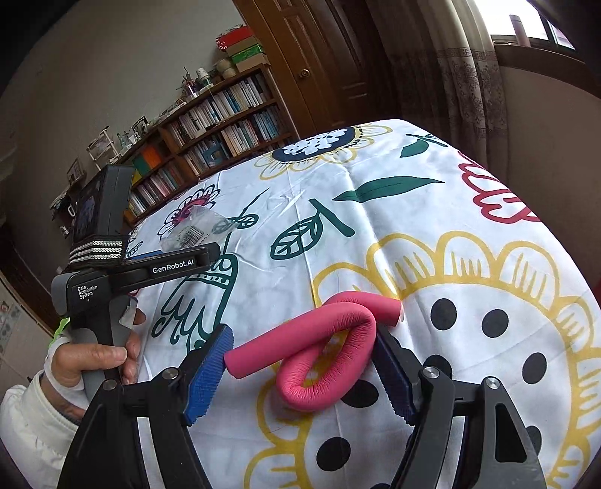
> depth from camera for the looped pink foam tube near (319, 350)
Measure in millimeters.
112 millimeters.
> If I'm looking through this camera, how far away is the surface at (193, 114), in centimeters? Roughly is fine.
119 centimeters.
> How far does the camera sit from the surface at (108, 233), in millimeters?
122 millimeters.
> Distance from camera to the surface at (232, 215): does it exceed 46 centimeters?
No.
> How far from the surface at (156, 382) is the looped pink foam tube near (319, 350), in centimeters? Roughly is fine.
8 centimeters.
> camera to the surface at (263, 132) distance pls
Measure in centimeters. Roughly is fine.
134 centimeters.
